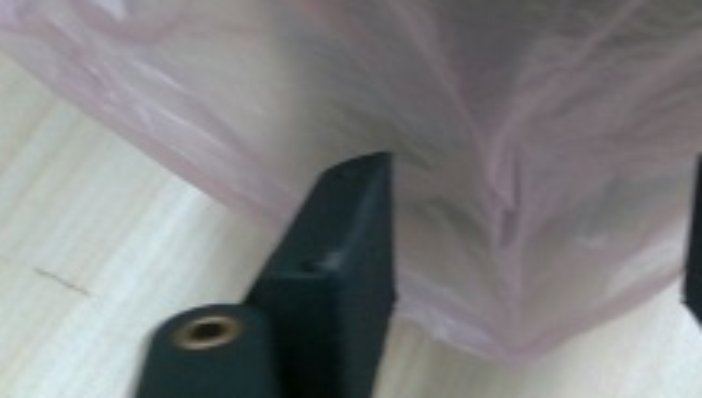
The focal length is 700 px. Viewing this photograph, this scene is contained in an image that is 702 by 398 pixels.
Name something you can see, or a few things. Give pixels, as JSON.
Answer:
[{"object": "bag", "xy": [525, 211]}]

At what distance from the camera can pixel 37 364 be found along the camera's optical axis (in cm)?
22.2

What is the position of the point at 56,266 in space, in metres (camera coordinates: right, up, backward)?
(-0.087, -0.020, -0.234)

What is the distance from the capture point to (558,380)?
199mm

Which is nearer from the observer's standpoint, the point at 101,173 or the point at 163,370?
the point at 163,370

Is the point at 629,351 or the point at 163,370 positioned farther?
the point at 629,351

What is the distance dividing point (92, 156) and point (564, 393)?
0.555ft

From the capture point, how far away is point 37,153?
0.252 m

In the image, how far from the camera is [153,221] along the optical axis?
23.7cm

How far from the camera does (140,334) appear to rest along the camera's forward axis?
221 millimetres

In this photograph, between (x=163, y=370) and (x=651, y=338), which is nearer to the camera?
(x=163, y=370)

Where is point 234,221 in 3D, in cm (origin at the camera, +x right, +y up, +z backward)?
(-3.5, -0.7, -23.3)

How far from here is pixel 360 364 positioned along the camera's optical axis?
81mm

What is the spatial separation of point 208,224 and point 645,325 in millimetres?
139

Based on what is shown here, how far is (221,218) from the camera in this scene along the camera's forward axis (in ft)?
0.768

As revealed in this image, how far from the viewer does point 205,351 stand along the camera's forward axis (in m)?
0.067

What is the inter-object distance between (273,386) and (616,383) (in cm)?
16.2

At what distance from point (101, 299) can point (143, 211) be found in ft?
0.096
